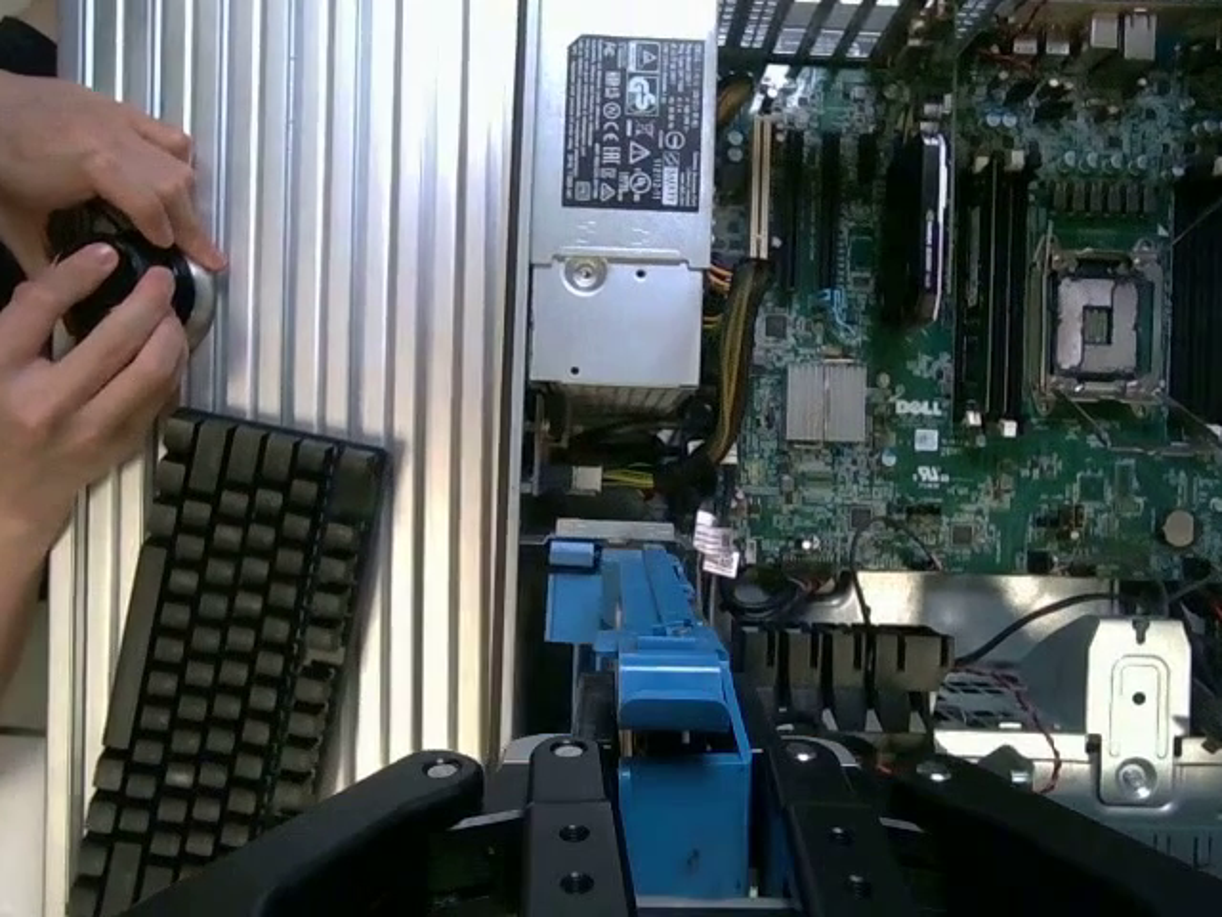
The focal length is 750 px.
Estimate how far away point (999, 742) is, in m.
0.344
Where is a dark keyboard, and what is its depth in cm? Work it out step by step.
Pixel: (260, 520)
Edge pixels: (119, 661), (332, 703)
Size in pixels = sqrt((332 - 119)**2 + (703 - 661)**2) = 217 px
True size ~ 11.9 cm
Depth = focal length * true size / size in pixels = 750 * 11.9 / 217 = 41.1 cm
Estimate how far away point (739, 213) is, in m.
0.424
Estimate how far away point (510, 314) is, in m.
0.273
